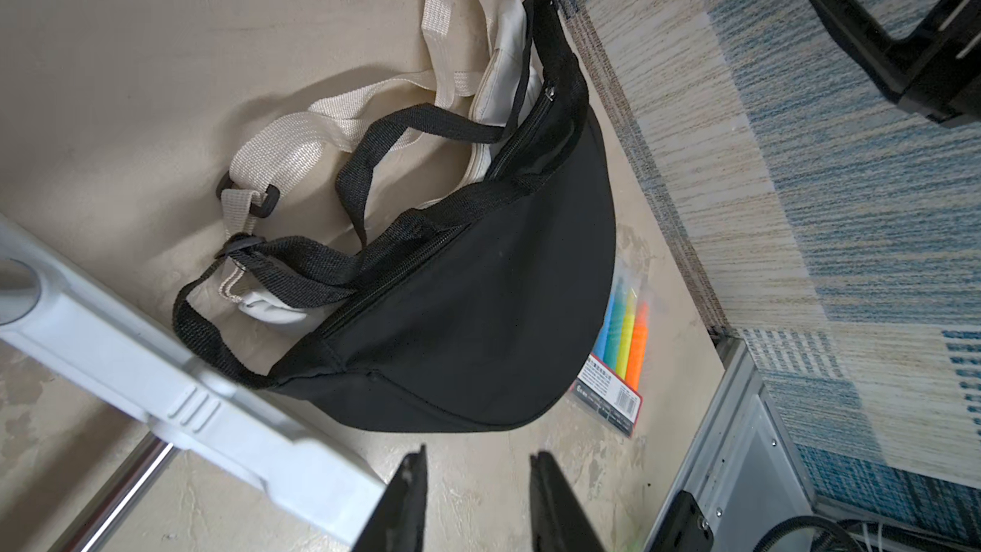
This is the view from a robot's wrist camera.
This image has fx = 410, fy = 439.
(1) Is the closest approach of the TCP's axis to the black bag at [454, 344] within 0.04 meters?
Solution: no
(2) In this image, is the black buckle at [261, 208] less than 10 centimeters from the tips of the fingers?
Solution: no
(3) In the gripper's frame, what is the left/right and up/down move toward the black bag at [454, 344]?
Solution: It's 1.8 centimeters to the left and 8.2 centimeters down in the gripper's frame.
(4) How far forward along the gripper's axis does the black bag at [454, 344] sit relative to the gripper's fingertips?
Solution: It's 14.2 centimeters.
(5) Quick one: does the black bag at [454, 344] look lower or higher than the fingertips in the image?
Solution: The black bag at [454, 344] is higher in the image.
